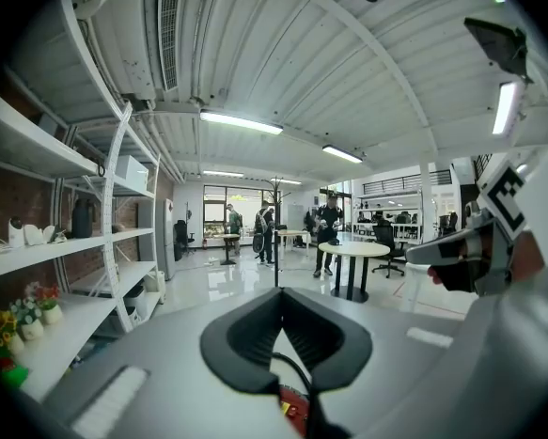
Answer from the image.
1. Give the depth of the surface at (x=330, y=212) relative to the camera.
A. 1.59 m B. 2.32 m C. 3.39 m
B
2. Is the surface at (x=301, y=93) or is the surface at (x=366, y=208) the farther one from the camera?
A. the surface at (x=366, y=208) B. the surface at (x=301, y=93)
A
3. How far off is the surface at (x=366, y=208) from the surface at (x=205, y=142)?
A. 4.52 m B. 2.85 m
A
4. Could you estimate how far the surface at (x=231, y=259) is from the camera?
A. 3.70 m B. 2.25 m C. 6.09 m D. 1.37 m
A
